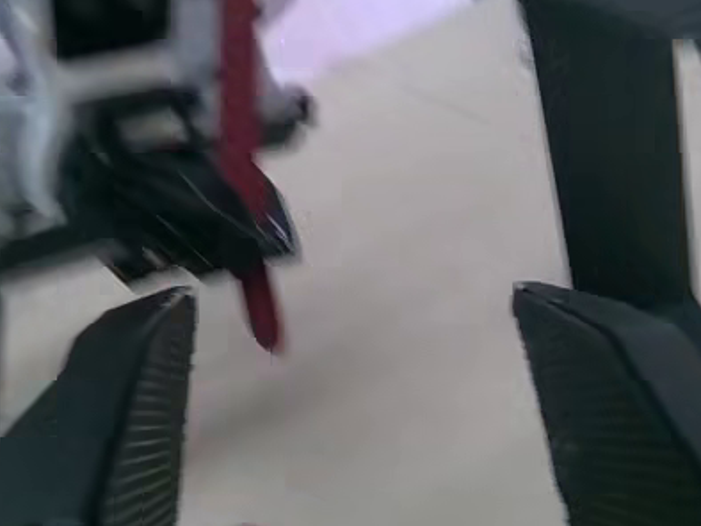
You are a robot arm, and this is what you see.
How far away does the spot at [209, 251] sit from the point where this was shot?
0.190 metres.

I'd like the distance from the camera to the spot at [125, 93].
0.219 metres.

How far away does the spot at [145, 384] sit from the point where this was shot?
0.071 metres.

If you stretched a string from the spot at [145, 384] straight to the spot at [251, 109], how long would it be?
0.116 metres.

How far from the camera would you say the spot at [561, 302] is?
0.092 metres.

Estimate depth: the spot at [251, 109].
0.175 metres.

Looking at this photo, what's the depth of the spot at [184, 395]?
0.088 metres.

